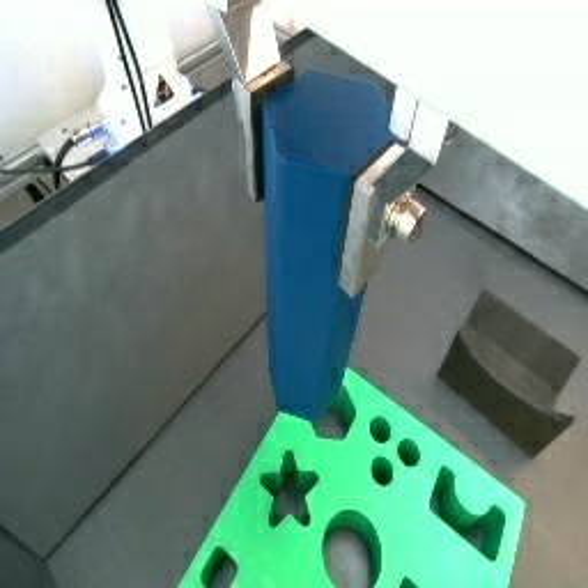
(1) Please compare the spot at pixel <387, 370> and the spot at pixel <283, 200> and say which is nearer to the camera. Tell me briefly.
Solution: The spot at pixel <283, 200> is closer to the camera.
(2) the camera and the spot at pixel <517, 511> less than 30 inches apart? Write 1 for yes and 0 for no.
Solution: 1
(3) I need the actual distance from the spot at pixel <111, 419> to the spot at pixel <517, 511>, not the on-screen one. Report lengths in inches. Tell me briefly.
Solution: Close to 16.3 inches.
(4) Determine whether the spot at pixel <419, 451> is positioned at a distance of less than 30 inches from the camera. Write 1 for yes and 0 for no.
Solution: 1
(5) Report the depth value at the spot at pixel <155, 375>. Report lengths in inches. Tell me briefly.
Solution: Close to 16.5 inches.
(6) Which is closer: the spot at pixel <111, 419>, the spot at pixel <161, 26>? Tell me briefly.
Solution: The spot at pixel <111, 419> is closer.
